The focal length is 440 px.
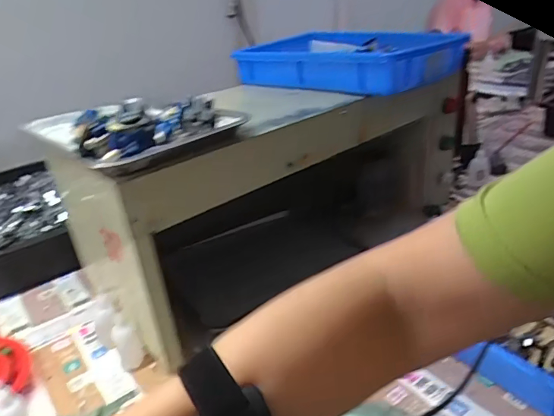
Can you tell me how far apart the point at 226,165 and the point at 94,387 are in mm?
335

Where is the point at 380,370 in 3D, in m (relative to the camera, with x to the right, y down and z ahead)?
(0.056, 0.088, 0.242)

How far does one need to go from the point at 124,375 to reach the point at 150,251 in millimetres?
203

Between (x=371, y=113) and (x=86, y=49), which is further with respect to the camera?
(x=86, y=49)

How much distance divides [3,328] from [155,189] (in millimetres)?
410

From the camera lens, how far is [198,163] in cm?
51.0

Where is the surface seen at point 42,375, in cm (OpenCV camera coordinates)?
(-31.4, 22.3, 59.3)

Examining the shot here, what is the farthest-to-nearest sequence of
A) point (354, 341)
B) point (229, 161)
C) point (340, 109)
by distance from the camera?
point (340, 109)
point (229, 161)
point (354, 341)

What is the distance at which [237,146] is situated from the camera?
1.758 feet

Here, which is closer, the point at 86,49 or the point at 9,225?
the point at 9,225

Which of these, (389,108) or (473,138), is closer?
(389,108)

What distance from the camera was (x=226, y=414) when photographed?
202 mm

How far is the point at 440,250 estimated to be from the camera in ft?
0.762

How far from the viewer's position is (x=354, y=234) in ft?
2.736

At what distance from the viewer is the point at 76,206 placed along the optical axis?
813mm

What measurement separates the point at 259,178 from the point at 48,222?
0.457 m

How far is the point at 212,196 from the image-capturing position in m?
0.528

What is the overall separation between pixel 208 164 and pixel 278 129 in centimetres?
11.0

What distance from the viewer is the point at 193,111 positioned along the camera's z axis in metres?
0.521

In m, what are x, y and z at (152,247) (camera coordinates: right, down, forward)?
(-0.141, 0.044, 0.502)

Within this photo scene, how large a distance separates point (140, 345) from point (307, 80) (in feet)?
1.585

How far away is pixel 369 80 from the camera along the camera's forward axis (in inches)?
24.72

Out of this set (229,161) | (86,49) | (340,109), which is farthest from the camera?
(86,49)
